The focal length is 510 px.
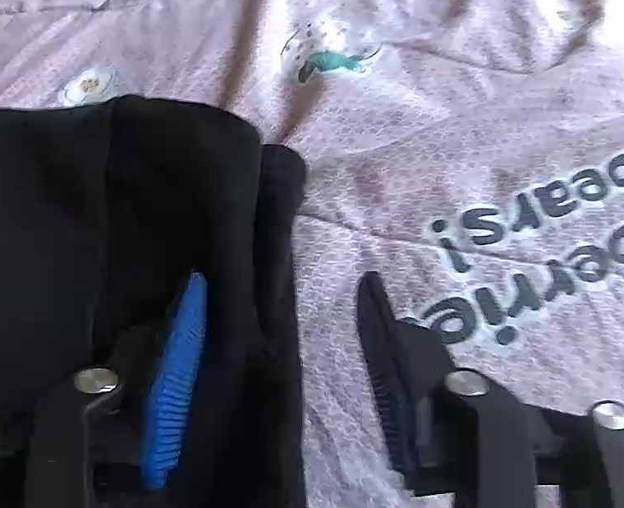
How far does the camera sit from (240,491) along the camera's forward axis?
120 millimetres

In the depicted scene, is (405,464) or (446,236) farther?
(446,236)

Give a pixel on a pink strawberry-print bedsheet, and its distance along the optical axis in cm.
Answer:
[448, 81], 22.4 cm

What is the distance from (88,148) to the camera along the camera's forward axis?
0.488 ft

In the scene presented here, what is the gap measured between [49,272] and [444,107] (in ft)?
0.568

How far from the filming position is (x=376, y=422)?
141 mm

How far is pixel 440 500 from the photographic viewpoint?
0.125 meters

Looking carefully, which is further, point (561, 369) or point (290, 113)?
point (290, 113)

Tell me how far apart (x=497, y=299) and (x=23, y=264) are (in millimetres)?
148

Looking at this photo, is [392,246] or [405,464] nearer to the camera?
[405,464]

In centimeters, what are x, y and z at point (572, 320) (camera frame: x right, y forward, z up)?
(8.6, 15.2, -2.5)

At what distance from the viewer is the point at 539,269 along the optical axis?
0.165 meters

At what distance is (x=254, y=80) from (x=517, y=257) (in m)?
0.145

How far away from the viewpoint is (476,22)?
0.250m

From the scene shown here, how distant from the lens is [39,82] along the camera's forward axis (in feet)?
0.832

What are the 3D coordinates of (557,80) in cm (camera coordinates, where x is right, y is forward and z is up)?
(12.0, 21.2, 7.8)

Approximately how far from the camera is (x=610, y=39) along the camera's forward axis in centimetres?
22.7

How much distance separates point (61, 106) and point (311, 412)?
0.685 feet
